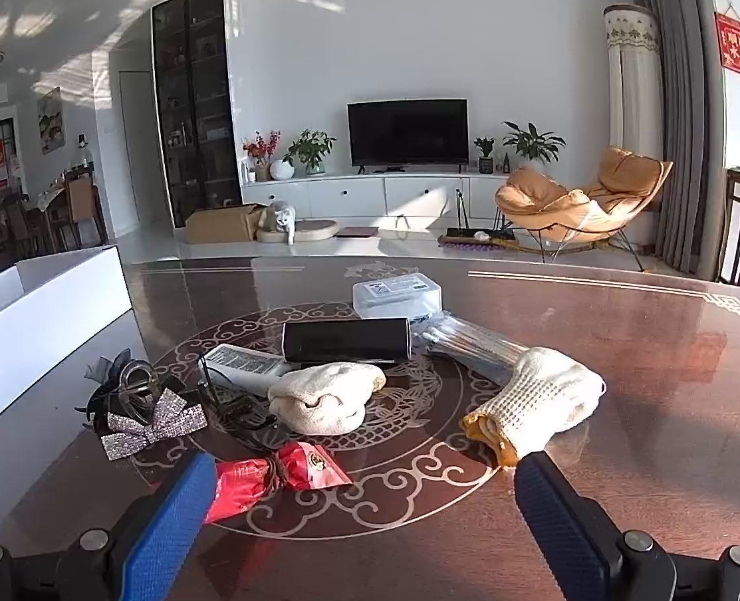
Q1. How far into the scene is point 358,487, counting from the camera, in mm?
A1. 244mm

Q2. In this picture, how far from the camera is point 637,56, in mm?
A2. 1901mm

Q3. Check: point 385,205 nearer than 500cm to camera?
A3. yes

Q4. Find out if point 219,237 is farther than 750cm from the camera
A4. no

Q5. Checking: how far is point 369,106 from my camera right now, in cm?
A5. 291cm

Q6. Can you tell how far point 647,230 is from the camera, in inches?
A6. 91in

